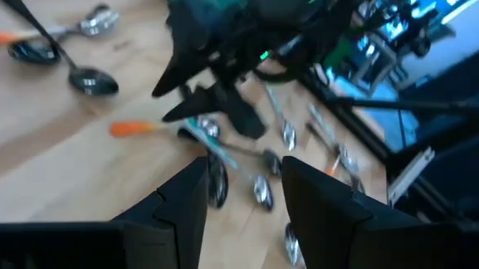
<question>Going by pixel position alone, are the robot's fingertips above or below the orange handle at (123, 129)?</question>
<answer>below</answer>
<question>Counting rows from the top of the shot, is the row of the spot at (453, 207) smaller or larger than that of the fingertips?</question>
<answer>larger</answer>
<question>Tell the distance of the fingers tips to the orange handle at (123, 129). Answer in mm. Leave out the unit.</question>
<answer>245</answer>
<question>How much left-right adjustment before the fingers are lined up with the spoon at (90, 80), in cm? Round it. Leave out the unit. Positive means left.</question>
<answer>16</answer>
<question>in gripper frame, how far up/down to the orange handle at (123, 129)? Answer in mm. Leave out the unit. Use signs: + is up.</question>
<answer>-61</answer>
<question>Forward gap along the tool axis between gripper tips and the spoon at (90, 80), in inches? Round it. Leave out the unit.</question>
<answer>8</answer>
